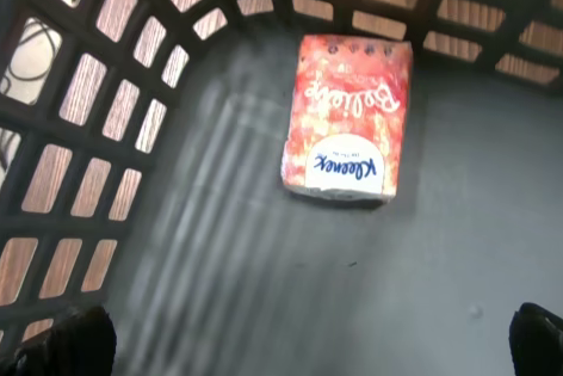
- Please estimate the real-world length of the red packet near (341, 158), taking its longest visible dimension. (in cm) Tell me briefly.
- Judging from the image, the red packet near (341, 158) is about 7.8 cm long.
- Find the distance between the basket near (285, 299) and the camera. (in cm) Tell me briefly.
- Looking through the camera, the basket near (285, 299) is about 19.4 cm away.
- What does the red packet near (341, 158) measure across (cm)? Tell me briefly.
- Side to side, the width of the red packet near (341, 158) is about 5.2 cm.
